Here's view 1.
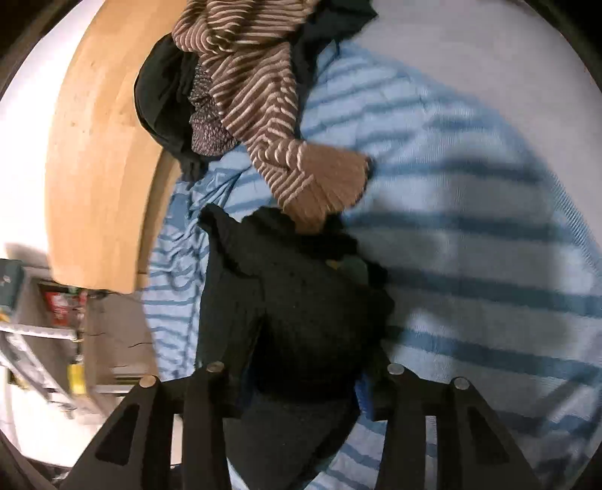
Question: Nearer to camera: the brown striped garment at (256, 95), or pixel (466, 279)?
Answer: Pixel (466, 279).

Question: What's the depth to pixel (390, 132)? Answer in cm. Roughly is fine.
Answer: Roughly 15 centimeters.

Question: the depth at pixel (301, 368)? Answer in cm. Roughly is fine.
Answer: Roughly 10 centimeters.

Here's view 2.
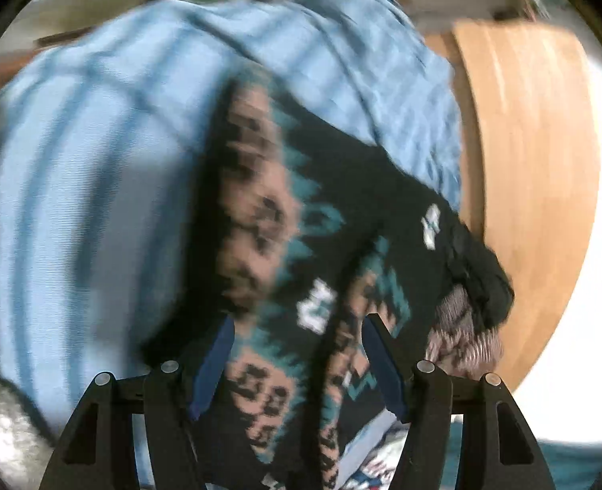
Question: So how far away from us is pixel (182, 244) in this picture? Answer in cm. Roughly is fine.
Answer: Roughly 15 centimeters.

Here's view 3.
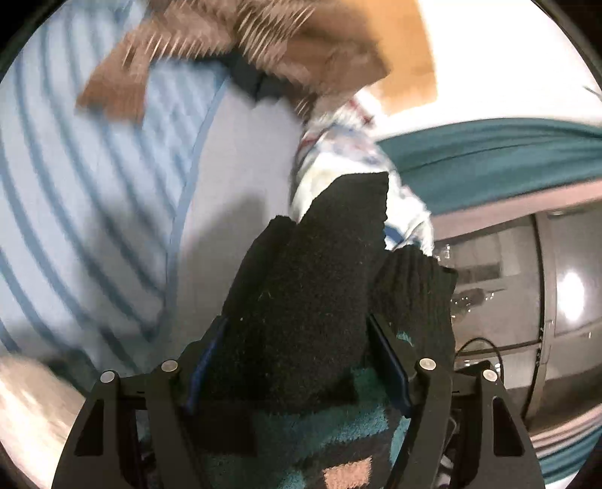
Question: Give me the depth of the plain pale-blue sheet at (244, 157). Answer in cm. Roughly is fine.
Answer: Roughly 35 centimeters.

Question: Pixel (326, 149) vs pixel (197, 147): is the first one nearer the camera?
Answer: No.

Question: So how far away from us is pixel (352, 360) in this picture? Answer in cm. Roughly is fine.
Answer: Roughly 9 centimeters.

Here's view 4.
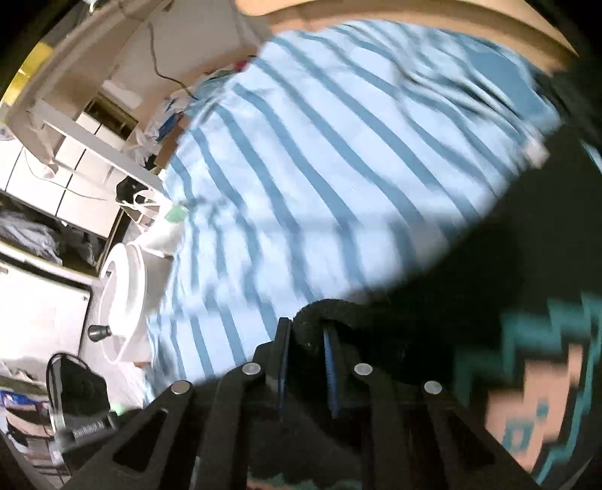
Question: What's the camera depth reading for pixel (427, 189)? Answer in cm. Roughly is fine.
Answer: Roughly 13 centimeters.

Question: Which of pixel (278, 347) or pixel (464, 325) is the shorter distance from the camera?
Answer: Pixel (278, 347).

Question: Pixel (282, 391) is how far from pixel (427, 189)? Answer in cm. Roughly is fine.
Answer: Roughly 14 centimeters.

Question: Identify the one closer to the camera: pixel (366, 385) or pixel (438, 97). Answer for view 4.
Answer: Pixel (366, 385).

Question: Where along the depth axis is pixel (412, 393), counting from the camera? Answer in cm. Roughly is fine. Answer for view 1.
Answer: Roughly 6 centimeters.

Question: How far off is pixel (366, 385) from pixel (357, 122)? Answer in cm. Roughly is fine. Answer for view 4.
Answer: Roughly 17 centimeters.

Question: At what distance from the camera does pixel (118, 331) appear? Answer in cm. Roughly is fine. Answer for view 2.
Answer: Roughly 12 centimeters.

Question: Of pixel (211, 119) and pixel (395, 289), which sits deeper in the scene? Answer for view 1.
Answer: Pixel (211, 119).

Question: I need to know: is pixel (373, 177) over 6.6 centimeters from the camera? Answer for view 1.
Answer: Yes.

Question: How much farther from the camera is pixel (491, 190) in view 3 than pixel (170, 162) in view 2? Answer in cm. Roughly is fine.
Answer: 46 centimeters.

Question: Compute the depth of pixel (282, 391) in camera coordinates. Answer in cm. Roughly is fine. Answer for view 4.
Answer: Roughly 7 centimeters.

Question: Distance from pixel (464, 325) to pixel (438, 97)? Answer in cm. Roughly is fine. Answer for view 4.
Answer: Roughly 17 centimeters.

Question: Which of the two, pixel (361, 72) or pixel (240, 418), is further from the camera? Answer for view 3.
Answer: Pixel (361, 72).

